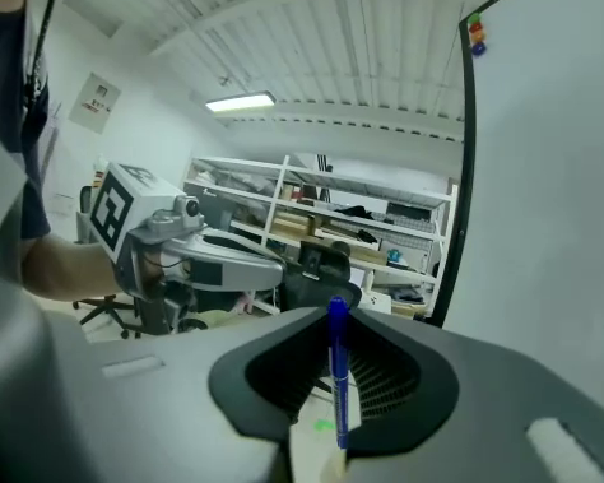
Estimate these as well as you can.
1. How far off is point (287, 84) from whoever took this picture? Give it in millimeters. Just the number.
2015
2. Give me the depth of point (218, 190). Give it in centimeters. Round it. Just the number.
279
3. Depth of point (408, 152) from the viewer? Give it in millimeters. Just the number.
2221
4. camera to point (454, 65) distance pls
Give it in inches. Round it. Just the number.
35
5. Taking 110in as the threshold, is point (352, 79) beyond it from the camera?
No
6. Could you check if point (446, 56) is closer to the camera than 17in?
No
